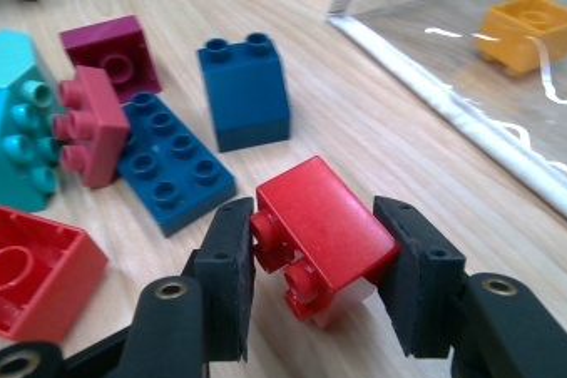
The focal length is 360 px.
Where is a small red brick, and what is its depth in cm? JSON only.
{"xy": [323, 226], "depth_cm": 7.7}
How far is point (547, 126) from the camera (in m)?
0.163
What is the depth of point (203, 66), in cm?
14.0
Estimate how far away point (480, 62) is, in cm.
19.0
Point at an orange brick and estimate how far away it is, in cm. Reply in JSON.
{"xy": [534, 29], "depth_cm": 16.7}
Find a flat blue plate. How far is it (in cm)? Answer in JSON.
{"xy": [168, 164], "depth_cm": 13.6}
